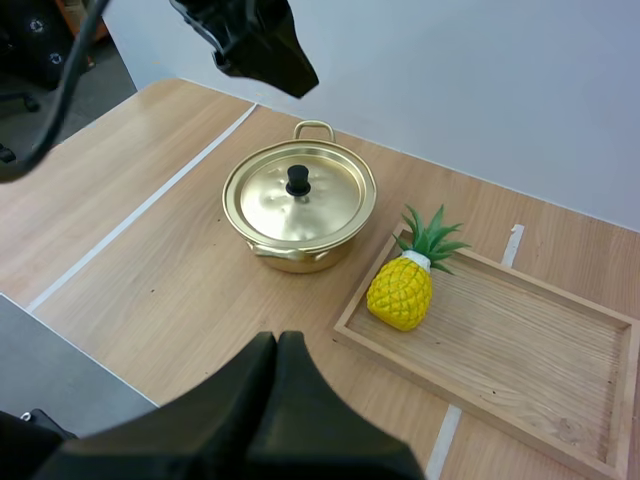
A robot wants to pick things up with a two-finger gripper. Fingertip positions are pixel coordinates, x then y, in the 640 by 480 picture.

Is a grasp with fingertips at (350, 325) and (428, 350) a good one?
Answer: No

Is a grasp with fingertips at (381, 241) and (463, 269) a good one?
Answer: Yes

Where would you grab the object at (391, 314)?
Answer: [[372, 263], [443, 283]]

